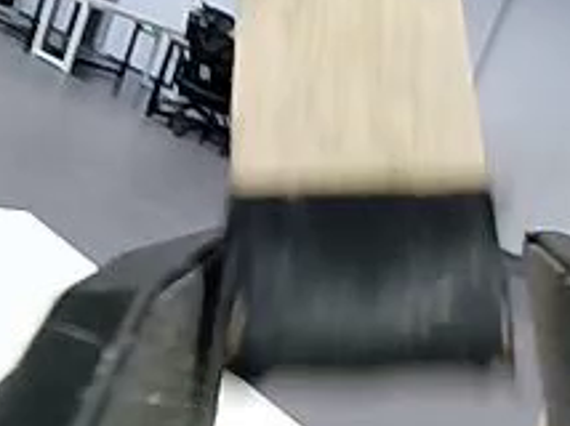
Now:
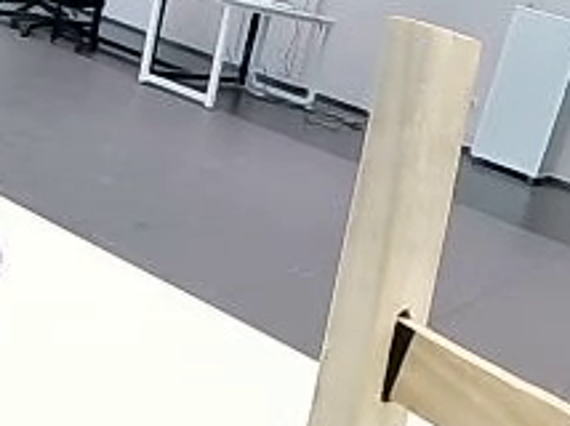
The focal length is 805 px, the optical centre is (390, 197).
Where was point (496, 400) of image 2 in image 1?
out of view
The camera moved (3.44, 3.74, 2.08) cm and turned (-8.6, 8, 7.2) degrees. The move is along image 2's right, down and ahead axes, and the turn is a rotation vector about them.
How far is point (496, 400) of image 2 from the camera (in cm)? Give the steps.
In image 1: out of view, so can't triangulate
Depth by eye ~ 24.1 cm
